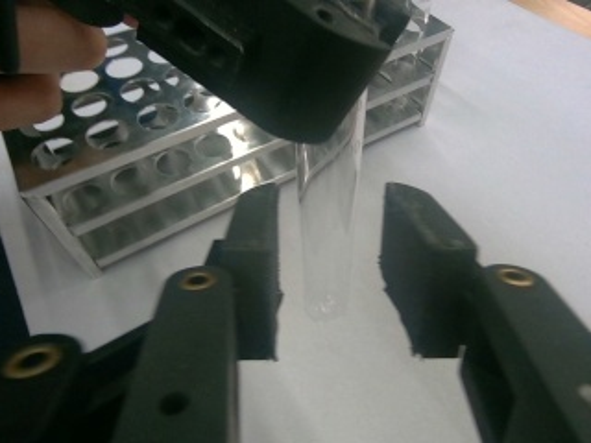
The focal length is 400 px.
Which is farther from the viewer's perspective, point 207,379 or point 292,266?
point 292,266

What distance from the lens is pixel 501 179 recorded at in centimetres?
26.0

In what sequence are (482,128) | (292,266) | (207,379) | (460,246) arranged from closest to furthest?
(207,379) < (460,246) < (292,266) < (482,128)

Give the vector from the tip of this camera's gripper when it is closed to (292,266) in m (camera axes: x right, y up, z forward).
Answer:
(-0.012, -0.016, 0.109)

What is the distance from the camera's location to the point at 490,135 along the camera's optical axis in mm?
286

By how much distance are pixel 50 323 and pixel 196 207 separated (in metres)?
0.09

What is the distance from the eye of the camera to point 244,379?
0.19 m

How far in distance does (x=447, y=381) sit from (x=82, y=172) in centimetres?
18.7

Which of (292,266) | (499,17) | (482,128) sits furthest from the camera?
(499,17)

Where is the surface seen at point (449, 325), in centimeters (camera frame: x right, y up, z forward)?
(3.1, -2.1, 7.9)

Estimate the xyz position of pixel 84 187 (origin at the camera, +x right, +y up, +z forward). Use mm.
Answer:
(-106, 17, 201)

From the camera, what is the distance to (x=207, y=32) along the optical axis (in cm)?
6.4

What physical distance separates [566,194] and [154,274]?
0.26 meters

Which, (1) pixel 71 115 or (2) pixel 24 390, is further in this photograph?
(1) pixel 71 115

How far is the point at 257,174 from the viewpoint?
24.2 centimetres

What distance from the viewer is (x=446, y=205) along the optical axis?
0.809 ft

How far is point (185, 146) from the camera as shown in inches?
8.52

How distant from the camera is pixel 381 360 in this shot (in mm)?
191

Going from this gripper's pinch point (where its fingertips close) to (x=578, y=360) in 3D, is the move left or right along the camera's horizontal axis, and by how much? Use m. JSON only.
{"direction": "right", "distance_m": 0.028}

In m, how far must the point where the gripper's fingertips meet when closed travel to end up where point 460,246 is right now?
0.04

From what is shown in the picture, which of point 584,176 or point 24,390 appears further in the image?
point 584,176

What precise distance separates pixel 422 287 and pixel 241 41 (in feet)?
0.18

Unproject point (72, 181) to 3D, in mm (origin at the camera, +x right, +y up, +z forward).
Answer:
(-95, 17, 171)

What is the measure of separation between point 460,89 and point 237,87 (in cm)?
29.7

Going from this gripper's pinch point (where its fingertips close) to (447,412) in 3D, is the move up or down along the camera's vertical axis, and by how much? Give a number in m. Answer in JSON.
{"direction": "down", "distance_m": 0.077}

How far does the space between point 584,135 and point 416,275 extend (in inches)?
11.28

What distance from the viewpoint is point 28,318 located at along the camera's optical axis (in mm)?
206
